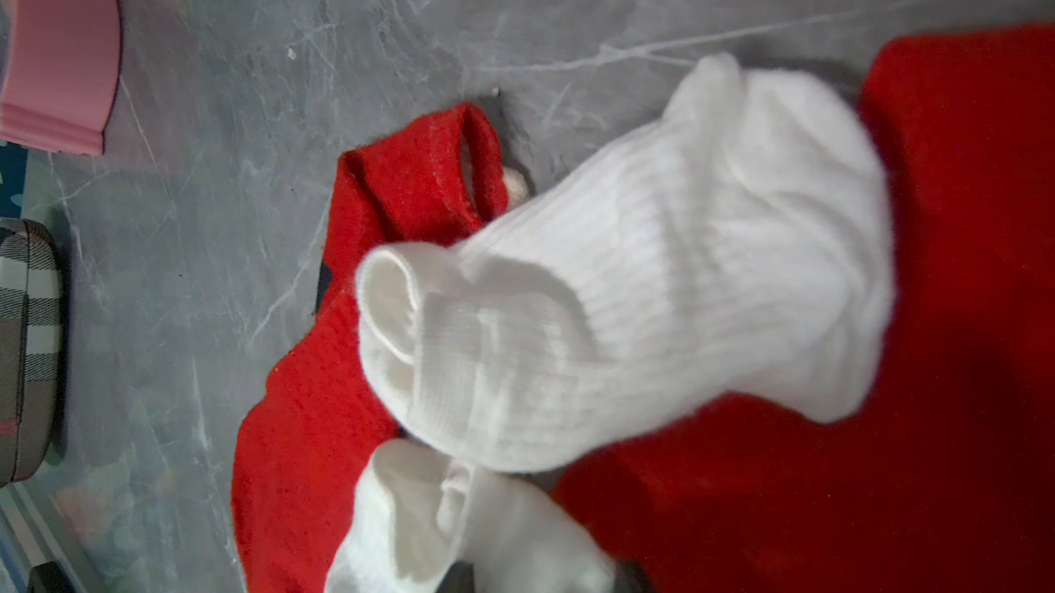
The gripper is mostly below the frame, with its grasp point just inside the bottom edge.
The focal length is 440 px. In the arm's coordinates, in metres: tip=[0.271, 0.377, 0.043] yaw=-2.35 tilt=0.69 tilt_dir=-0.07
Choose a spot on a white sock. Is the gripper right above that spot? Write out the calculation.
White sock: at (493, 550)
Spot straight below the gripper: (533, 584)
Error right in the picture ≈ -0.008 m
Error up in the picture ≈ 0.006 m
Picture right, in the arm's axes = (cos(yaw), sin(yaw)) = (cos(-2.35), sin(-2.35)) = (-0.703, -0.711)
Picture up, in the arm's axes = (-sin(yaw), cos(yaw)) = (0.711, -0.703)
Move = error right · picture right + error up · picture up = -0.008 · (-0.703, -0.711) + 0.006 · (0.711, -0.703) = (0.010, 0.001) m
New position = tip + move = (0.271, 0.377) + (0.010, 0.001) = (0.281, 0.378) m
Length of the move = √(0.010² + 0.001²) = 0.010 m
Lined up (within 0.02 m)? 0.010 < 0.02, so yes
